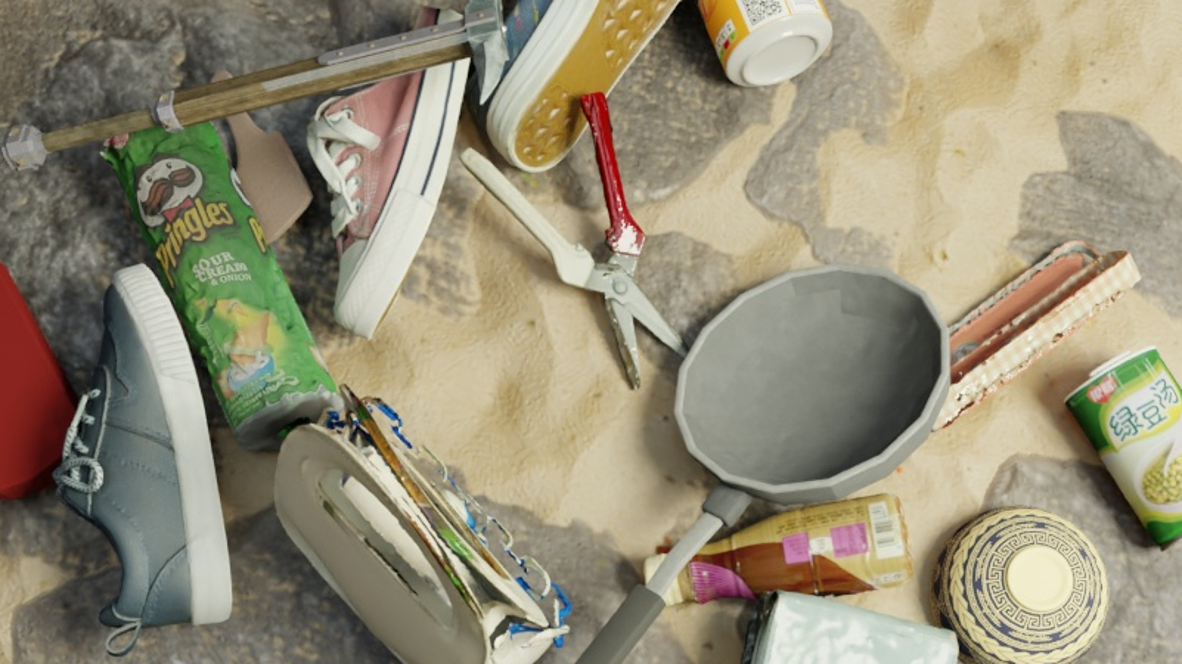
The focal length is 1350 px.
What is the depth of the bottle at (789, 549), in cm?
85.0
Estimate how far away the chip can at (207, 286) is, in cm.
87.0
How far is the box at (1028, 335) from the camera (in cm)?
89.5
